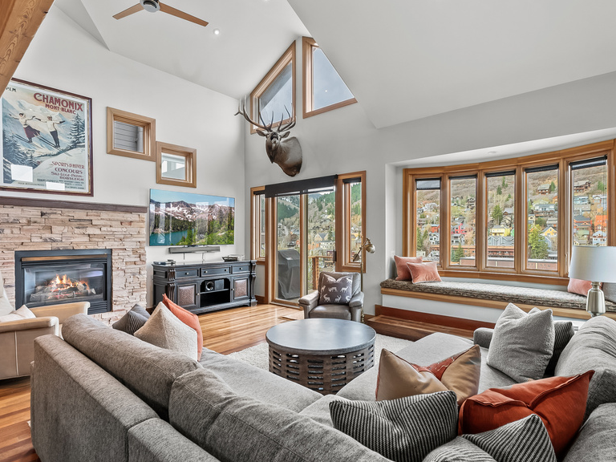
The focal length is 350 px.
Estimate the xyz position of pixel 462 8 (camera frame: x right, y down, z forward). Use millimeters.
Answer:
(1424, -2035, 3227)

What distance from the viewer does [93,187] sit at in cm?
500

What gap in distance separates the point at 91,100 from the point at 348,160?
12.1 feet

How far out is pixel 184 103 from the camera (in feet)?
19.8

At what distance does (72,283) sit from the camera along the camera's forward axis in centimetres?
469

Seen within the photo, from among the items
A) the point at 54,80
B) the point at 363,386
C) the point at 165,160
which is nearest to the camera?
the point at 363,386

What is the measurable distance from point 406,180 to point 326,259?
1819 millimetres

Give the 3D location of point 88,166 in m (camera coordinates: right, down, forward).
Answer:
(-3.01, -0.88, 4.98)

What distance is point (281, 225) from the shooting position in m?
6.38

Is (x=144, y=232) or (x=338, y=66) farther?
(x=144, y=232)

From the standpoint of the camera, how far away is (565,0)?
292 cm

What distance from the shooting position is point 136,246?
5.19 meters

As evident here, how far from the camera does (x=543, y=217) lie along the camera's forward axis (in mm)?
4105

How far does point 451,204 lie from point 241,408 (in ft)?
14.8

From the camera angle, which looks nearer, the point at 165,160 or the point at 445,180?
the point at 445,180

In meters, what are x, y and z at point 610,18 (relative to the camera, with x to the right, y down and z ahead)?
(2.56, -1.78, 2.91)

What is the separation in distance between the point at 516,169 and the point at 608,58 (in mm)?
1409

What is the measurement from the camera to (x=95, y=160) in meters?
5.06

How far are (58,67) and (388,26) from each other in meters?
4.24

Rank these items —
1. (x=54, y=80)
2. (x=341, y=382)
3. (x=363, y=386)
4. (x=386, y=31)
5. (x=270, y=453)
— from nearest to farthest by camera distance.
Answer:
(x=270, y=453) → (x=363, y=386) → (x=341, y=382) → (x=386, y=31) → (x=54, y=80)

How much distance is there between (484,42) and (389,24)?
943 millimetres

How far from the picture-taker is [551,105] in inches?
140

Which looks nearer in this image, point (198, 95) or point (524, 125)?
point (524, 125)
